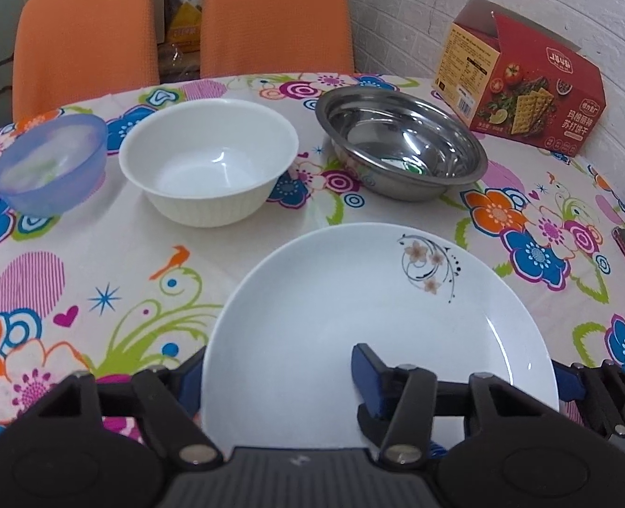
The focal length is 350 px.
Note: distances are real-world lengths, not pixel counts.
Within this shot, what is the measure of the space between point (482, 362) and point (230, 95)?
342 mm

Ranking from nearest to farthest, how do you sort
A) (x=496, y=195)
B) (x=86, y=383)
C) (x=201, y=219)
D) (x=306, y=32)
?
(x=86, y=383) → (x=201, y=219) → (x=496, y=195) → (x=306, y=32)

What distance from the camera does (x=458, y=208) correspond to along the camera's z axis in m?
0.277

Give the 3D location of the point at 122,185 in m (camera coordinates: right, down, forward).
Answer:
(-0.146, -0.054, 0.237)

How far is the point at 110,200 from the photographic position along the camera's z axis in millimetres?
226

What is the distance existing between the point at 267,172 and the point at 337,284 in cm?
10.5

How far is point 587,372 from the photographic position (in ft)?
0.447

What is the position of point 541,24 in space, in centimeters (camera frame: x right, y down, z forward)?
(40.0, -40.4, 40.9)

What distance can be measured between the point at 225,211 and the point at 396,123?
0.184m

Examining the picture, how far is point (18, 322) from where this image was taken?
155 millimetres

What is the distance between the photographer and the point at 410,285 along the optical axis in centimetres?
18.2

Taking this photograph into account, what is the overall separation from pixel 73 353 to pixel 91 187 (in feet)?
0.388

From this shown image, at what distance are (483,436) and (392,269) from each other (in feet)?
0.410

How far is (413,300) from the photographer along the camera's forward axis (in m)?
0.181

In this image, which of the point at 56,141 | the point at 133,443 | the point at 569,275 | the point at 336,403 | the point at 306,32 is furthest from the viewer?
the point at 306,32

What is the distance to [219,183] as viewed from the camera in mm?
250

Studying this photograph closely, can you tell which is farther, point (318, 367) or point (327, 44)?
point (327, 44)

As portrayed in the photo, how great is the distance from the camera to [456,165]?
261 millimetres

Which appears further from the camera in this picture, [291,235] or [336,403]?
[291,235]

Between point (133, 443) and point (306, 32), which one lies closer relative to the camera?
point (133, 443)

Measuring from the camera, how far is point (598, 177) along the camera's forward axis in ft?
1.276

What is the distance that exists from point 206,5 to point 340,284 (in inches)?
30.09

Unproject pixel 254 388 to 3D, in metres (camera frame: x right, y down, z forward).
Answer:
(-0.024, 0.055, 0.135)
